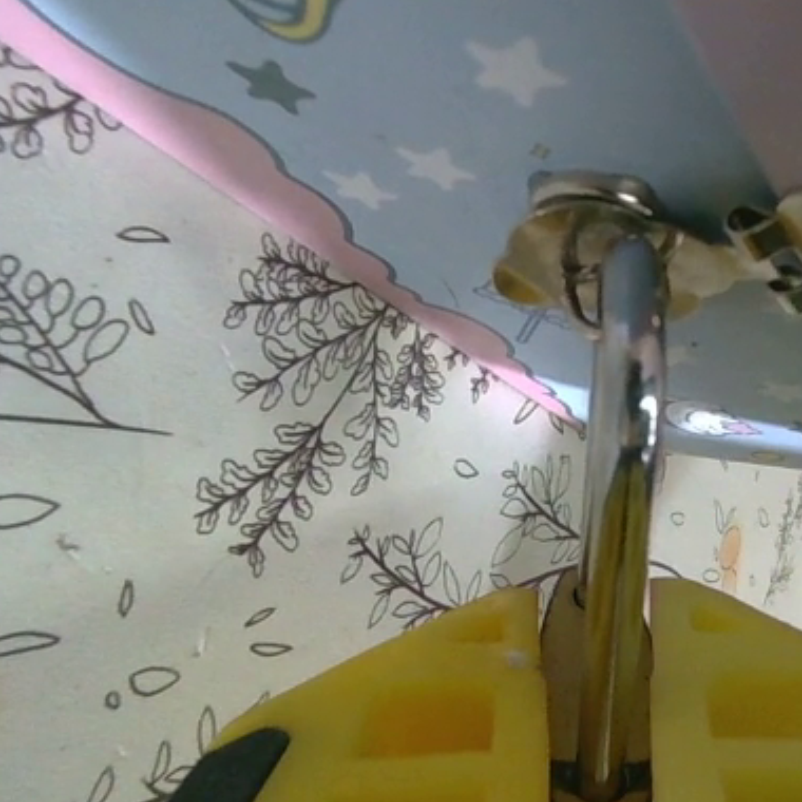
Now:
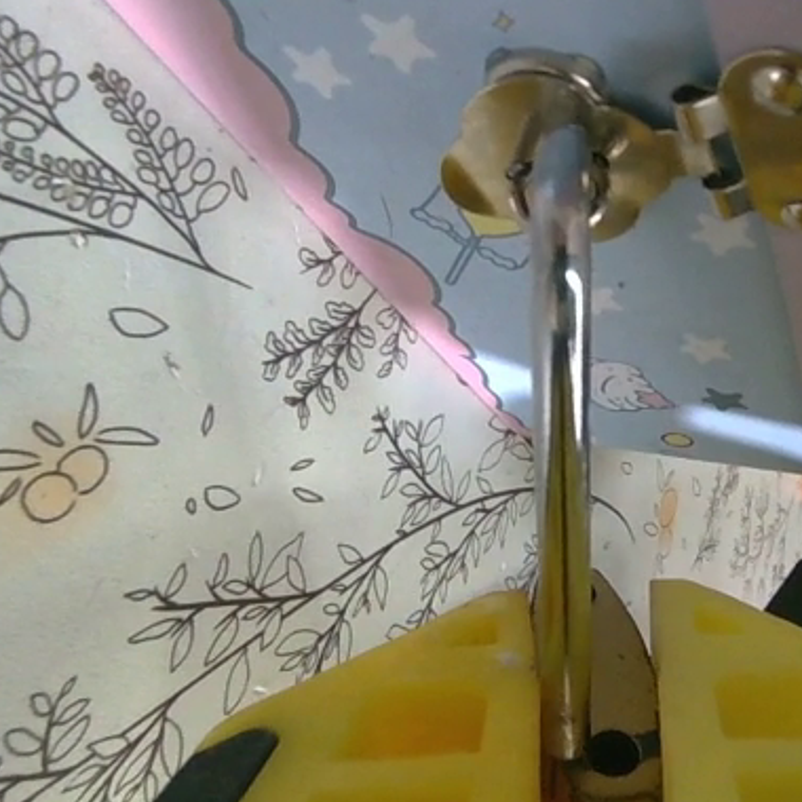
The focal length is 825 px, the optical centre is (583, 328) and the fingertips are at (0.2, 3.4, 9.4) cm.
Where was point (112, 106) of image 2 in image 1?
out of view
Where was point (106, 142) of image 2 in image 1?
out of view
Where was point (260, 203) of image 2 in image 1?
[175, 332]
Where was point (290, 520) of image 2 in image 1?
[249, 681]
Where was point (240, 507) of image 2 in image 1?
[180, 685]
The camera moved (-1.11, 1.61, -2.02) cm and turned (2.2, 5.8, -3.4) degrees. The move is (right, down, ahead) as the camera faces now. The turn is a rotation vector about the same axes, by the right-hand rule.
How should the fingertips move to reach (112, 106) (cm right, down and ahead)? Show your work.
In image 1: out of view, so can't triangulate
Depth ~ 8.2 cm
Right of the camera = (x - centre x) * depth / focal length = (112 - 583) * 8.2 / 825 = -4.7 cm
Down from the camera = (y - centre y) * depth / focal length = (106 - 328) * 8.2 / 825 = -2.2 cm
Offset = (right, down, depth) - fingertips = (-4.7, -2.2, 8.2) - (0.2, 3.4, 9.4) = (-4.9, -5.6, -1.2) cm
Between the fingers? no
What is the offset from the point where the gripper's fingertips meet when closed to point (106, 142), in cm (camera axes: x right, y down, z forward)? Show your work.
In image 1: out of view, so can't triangulate
Depth ~ 8.1 cm
Right of the camera = (x - centre x) * depth / focal length = (106 - 583) * 8.1 / 825 = -4.7 cm
Down from the camera = (y - centre y) * depth / focal length = (142 - 328) * 8.1 / 825 = -1.8 cm
Offset = (right, down, depth) - fingertips = (-4.7, -1.8, 8.1) - (0.2, 3.4, 9.4) = (-4.9, -5.2, -1.3) cm
Between the fingers? no
